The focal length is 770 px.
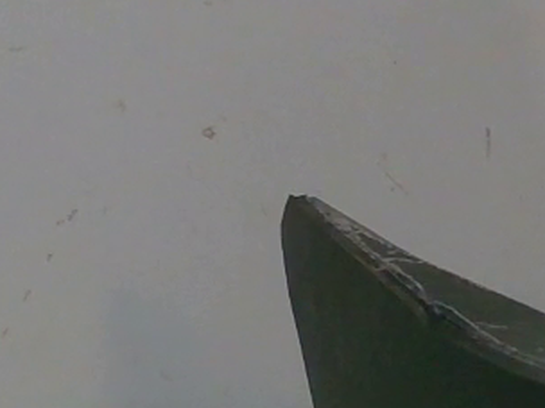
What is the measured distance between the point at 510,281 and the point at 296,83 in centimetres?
10.7

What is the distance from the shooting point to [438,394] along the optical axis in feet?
0.310

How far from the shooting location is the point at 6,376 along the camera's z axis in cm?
25.9

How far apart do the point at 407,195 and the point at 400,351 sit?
0.655 ft

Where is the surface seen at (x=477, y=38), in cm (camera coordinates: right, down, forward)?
(7.4, -6.2, 30.6)

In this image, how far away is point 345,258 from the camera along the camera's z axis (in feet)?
0.399

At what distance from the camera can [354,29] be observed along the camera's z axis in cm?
29.2

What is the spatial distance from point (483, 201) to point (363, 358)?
0.203 m

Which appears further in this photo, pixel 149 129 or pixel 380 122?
pixel 380 122

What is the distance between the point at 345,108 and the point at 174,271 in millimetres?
85

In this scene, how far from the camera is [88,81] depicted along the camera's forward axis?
0.865ft

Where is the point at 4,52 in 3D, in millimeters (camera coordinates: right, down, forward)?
(-93, -52, 254)

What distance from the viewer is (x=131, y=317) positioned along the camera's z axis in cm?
27.1

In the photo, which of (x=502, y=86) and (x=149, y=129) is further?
(x=502, y=86)

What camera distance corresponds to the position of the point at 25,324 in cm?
26.0

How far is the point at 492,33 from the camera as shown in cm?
30.8

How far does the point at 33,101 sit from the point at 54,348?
86mm

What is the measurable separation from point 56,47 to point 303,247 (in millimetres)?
154

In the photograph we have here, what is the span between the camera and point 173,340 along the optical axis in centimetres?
27.6

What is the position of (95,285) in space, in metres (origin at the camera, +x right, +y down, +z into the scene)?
(-0.062, 0.029, 0.267)
